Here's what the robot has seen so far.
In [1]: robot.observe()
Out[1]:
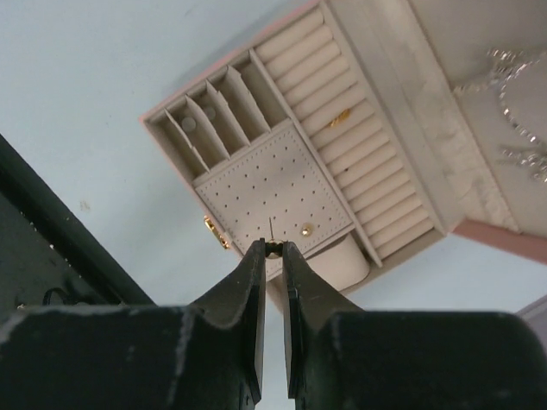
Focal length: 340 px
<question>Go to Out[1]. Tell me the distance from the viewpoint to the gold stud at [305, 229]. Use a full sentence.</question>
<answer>In camera coordinates, the gold stud at [305, 229] has a depth of 29.6 cm.</answer>
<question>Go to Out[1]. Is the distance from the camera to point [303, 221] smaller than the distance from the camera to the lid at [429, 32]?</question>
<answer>Nope.</answer>
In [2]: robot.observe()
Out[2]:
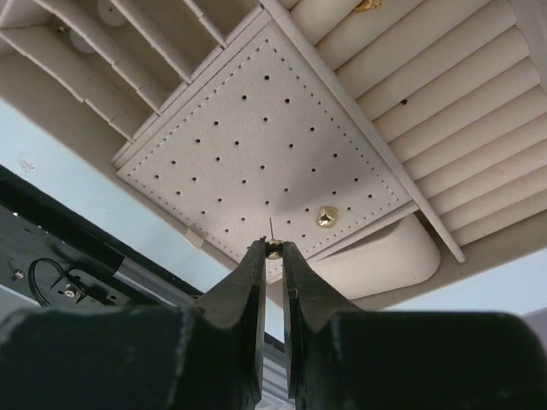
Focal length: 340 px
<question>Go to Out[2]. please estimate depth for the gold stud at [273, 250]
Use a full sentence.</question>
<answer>The depth of the gold stud at [273, 250] is 12.8 cm.</answer>
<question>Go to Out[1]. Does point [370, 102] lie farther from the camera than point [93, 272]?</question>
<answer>Nope.</answer>
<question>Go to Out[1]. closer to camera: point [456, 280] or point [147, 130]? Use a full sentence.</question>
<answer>The nearer to the camera, of point [456, 280] and point [147, 130], is point [147, 130].</answer>
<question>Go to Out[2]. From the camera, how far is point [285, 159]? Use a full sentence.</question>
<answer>The camera is separated from point [285, 159] by 15.1 cm.</answer>
